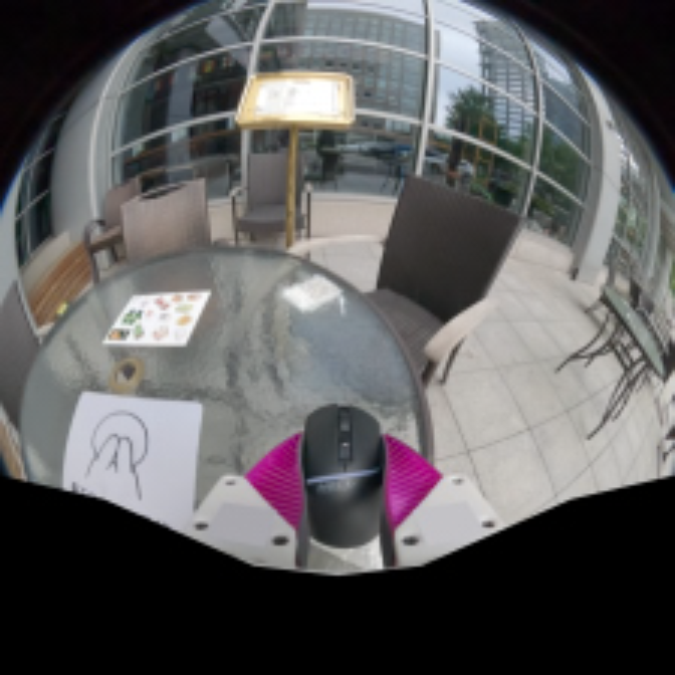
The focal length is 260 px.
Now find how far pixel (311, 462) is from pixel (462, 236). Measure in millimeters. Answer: about 978 mm
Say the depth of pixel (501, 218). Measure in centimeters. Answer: about 72.5 cm
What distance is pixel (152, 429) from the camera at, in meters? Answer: about 0.260 m
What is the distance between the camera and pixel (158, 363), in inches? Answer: about 13.5 in
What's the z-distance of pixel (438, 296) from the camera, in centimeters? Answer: about 100.7 cm
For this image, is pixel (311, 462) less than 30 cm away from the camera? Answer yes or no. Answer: yes
